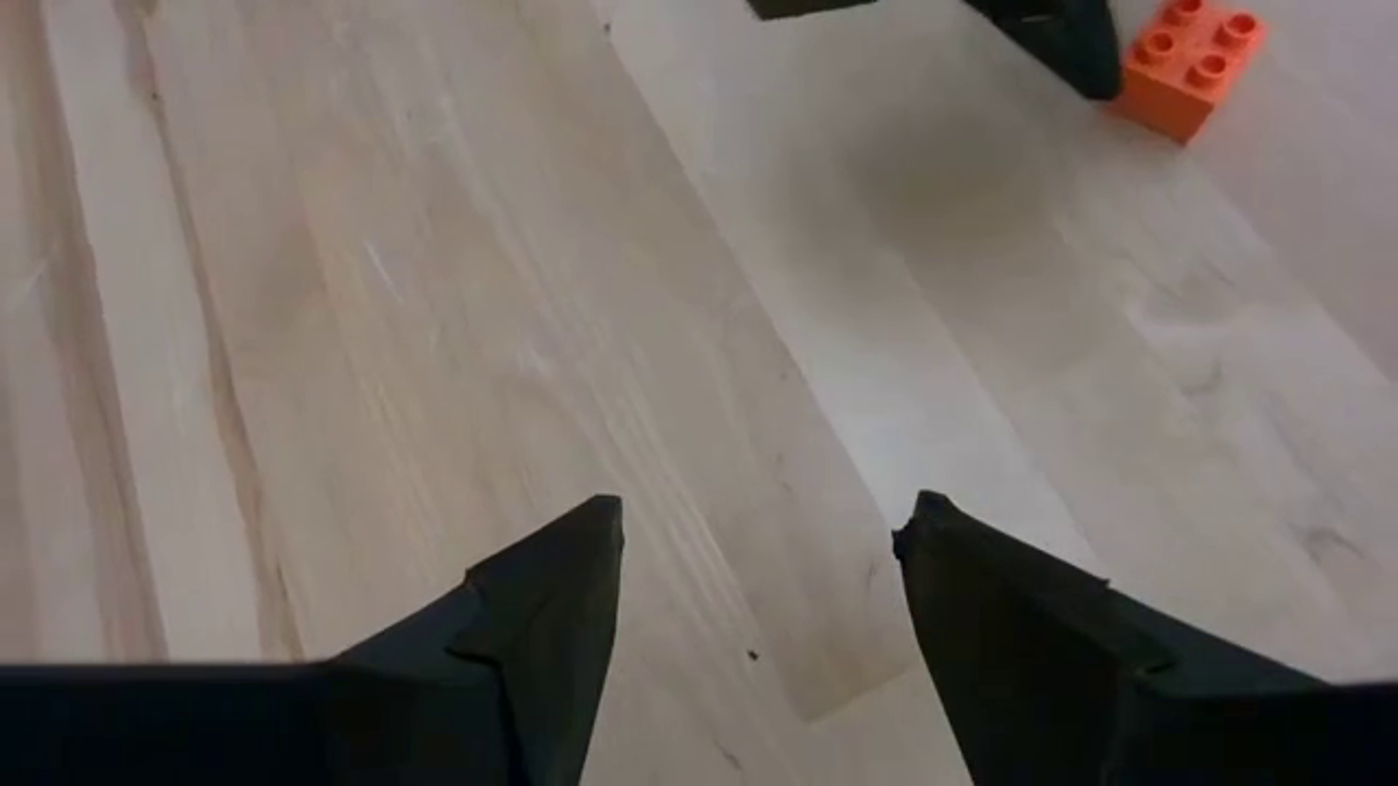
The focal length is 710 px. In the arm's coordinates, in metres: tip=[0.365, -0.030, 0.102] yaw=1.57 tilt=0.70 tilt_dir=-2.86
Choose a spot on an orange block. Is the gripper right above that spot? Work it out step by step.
Orange block: at (1191, 53)
Going straight down, the gripper lands at: (821, 567)
Offset right in the image ~ 0.119 m
Offset up in the image ~ 0.147 m
Image right, in the arm's axes = (cos(yaw), sin(yaw)) = (cos(1.57), sin(1.57)) = (0.001, 1.000)
Image up, in the arm's axes = (-sin(yaw), cos(yaw)) = (-1.000, 0.001)
Move = offset right * image right + offset up * image up = 0.119 * (0.001, 1.000) + 0.147 * (-1.000, 0.001) = (-0.147, 0.119) m
Target = tip + move = (0.365, -0.030) + (-0.147, 0.119) = (0.218, 0.089) m
Distance to move = sqrt((-0.147)**2 + 0.119**2) = 0.189 m
Lined up (within 0.02 m)? 0.189 >= 0.02, so no
